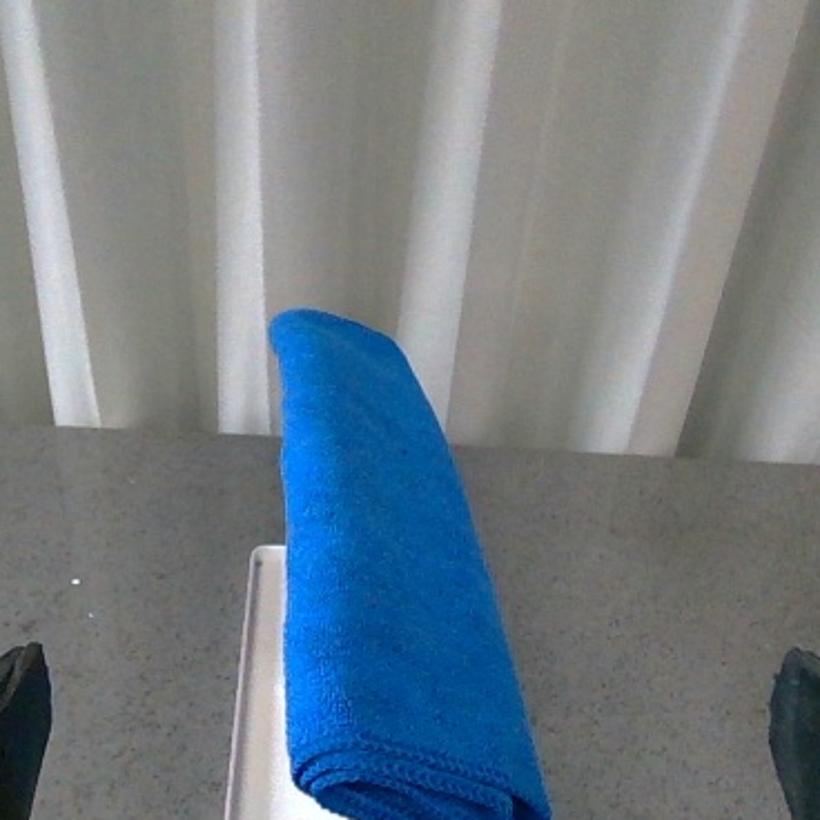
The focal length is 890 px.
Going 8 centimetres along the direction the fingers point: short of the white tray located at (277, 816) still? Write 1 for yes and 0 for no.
1
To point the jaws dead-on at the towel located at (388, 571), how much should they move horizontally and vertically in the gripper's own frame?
The alignment correction needed for the towel located at (388, 571) in the gripper frame is 2.0 centimetres to the right and 14.1 centimetres down.
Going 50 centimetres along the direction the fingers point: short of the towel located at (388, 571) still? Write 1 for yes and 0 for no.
0
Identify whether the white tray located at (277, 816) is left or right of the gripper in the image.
Left, I think.
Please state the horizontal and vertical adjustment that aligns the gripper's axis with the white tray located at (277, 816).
It's 2.9 centimetres to the left and 26.5 centimetres down in the gripper's frame.
